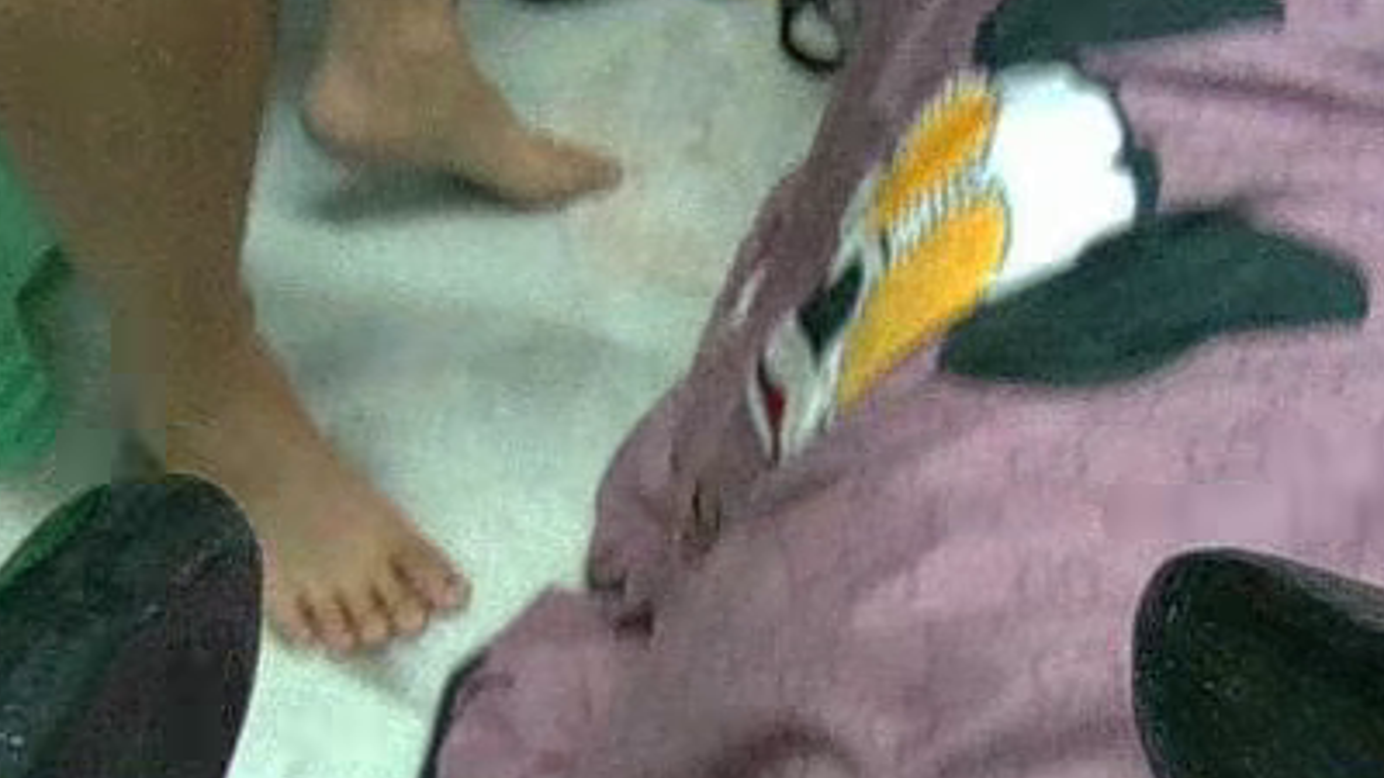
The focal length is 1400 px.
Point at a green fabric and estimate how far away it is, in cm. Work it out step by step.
Location: (1188, 278)
Edges: (941, 348), (1324, 252)
Size in the image = √((1324 - 941)² + (348 - 252)²) = 395 px
True size ≈ 9.7 cm
Depth = focal length · true size / size in the image = 1400 · 9.7 / 395 = 34.4 cm
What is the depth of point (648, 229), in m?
1.010
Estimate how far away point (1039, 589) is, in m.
0.276
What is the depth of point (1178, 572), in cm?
9.8
